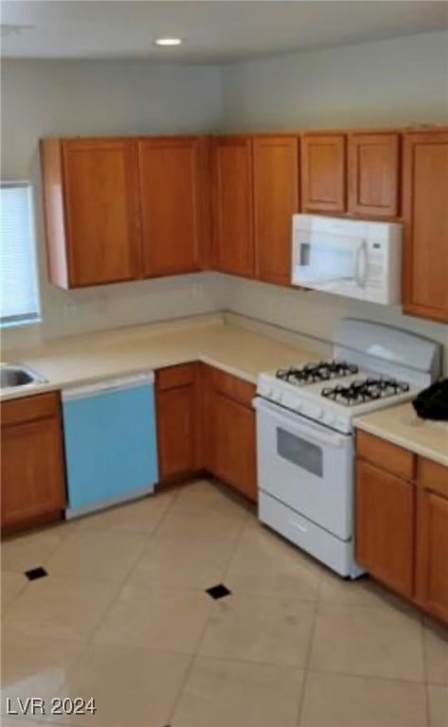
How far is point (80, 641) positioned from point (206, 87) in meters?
3.54

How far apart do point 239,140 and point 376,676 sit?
301 cm

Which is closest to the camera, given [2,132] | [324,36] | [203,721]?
[203,721]

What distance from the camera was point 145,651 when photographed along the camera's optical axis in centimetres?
351

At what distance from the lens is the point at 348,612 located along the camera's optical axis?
3742 mm

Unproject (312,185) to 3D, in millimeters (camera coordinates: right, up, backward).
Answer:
(458, 928, -4230)

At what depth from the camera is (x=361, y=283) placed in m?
3.94

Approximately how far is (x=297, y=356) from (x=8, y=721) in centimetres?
258

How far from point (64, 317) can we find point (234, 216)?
123 centimetres

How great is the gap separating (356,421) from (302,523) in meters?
0.74

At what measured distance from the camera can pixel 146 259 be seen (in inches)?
195

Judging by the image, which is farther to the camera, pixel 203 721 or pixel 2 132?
pixel 2 132

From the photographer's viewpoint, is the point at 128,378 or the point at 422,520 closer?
the point at 422,520

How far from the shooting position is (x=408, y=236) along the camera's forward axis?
3.74 meters

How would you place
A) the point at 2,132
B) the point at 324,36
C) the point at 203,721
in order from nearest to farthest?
1. the point at 203,721
2. the point at 324,36
3. the point at 2,132

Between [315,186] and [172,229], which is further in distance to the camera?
[172,229]

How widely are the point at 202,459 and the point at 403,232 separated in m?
2.06

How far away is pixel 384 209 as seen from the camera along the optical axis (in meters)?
3.82

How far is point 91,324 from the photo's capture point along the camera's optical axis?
5.18 m

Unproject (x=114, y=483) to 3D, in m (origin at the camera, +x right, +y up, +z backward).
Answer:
(-0.64, -0.70, -4.75)

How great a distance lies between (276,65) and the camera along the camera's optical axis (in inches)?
191

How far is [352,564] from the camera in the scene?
155 inches

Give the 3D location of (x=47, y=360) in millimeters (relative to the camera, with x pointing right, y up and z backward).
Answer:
(-1062, 20, -4902)
